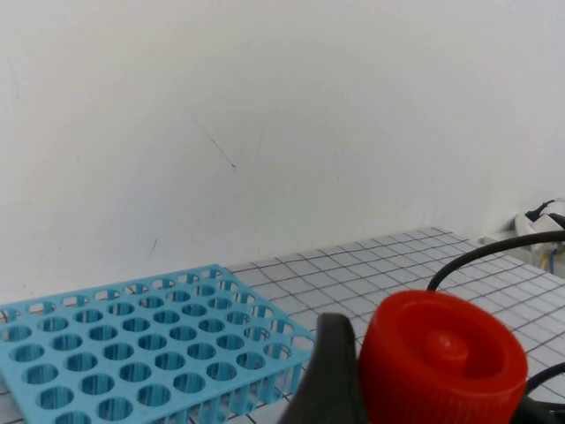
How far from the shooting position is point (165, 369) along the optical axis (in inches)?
18.55

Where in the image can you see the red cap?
(438, 362)

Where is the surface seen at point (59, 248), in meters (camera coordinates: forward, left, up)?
(0.608, 0.253, -0.036)

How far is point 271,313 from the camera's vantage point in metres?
0.61

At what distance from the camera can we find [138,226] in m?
0.66

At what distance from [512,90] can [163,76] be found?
28.98 inches

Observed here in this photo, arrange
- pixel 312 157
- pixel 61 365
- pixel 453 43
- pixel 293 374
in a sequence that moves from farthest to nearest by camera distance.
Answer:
pixel 453 43
pixel 312 157
pixel 293 374
pixel 61 365

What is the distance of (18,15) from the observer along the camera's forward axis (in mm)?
500

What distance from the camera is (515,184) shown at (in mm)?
1204

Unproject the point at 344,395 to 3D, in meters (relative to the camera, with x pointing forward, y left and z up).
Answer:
(0.079, -0.009, -0.026)

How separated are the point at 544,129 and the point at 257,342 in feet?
3.13

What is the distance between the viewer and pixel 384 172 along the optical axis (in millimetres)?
911

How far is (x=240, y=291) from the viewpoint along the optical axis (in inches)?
24.08

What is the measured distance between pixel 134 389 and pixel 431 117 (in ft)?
2.31

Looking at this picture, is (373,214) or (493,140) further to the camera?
(493,140)

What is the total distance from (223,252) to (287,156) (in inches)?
6.41

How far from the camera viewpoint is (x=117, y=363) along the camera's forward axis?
0.45 metres
